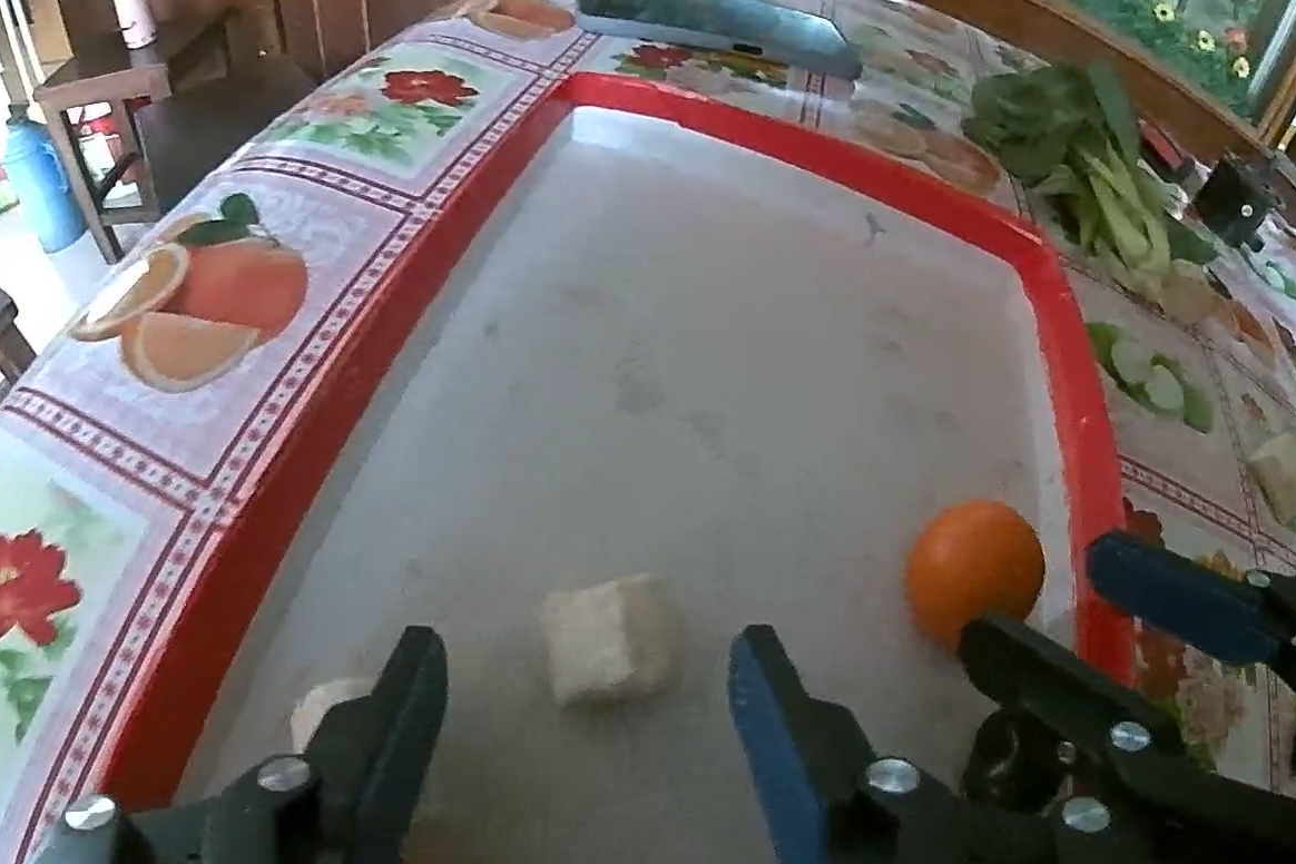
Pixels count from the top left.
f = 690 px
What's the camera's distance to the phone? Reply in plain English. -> Close to 0.323 m.
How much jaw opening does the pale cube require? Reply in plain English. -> Maybe 0.027 m.
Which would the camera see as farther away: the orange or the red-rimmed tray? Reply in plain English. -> The red-rimmed tray is the more distant one.
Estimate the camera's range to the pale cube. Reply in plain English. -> It's 0.128 m away.
